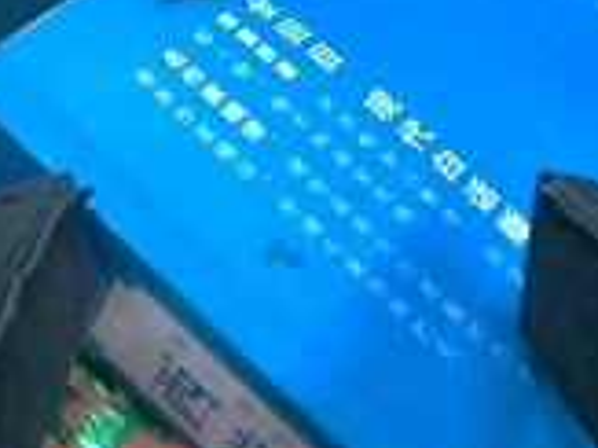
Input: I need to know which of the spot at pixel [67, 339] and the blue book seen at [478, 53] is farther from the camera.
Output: the blue book seen at [478, 53]
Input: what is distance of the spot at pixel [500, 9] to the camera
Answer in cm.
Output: 15.3 cm
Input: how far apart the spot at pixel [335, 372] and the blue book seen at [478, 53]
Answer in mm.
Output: 73 mm
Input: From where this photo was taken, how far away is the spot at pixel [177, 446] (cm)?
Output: 11.4 cm
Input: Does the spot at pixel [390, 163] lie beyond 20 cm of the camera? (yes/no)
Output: no
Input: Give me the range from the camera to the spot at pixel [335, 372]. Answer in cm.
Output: 9.1 cm
